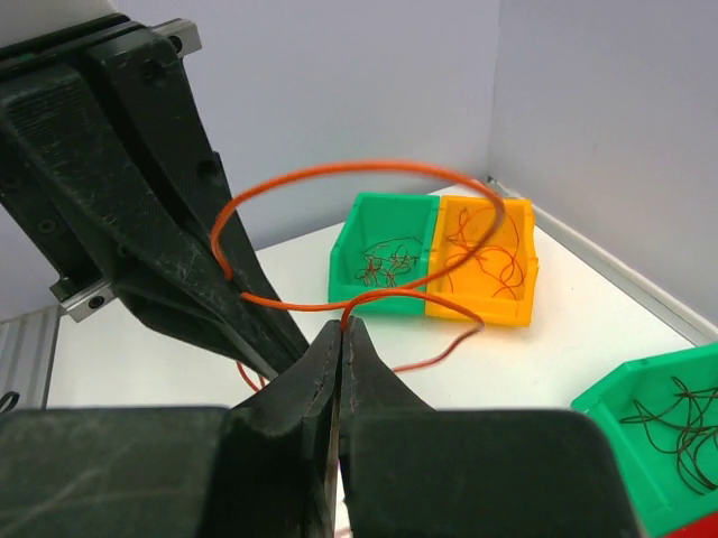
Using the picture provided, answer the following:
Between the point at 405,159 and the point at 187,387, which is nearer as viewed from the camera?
the point at 187,387

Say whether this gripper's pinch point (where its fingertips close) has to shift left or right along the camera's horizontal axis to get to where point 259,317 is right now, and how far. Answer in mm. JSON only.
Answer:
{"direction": "left", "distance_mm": 30}

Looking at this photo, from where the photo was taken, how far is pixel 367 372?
0.10 meters

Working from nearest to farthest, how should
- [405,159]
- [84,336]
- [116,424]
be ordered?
[116,424] < [84,336] < [405,159]

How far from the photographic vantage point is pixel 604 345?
49.7 centimetres

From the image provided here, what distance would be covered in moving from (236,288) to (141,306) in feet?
0.18

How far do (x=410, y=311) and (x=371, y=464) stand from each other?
1.644 ft

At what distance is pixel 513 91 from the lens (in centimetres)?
69.0

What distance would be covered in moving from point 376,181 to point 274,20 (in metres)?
0.29

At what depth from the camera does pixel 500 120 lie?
743 mm

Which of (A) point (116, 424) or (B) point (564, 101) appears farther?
(B) point (564, 101)

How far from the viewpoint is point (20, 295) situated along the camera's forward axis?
24.62 inches

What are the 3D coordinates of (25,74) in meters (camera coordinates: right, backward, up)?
(-0.089, -0.116, 0.052)

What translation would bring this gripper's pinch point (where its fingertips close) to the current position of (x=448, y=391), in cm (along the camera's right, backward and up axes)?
(9.8, -32.6, -10.9)

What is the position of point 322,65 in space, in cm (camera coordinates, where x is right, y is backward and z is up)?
(-5.3, -60.1, 28.1)

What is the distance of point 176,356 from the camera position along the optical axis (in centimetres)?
55.2

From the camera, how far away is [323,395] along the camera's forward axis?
0.277 ft

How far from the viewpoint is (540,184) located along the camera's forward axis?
708 mm

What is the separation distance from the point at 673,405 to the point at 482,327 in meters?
0.20

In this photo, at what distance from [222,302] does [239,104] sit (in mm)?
512

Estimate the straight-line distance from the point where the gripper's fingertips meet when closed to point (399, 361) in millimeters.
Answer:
375

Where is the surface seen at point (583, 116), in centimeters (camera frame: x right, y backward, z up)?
(29.6, -58.3, 20.7)

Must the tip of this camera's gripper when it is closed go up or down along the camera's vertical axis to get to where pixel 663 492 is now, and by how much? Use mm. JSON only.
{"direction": "down", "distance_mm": 151}

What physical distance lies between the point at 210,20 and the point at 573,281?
21.87 inches

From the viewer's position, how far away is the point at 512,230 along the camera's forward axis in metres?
0.61

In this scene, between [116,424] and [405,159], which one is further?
[405,159]

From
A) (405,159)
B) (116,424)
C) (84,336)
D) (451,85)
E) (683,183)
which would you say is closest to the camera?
(116,424)
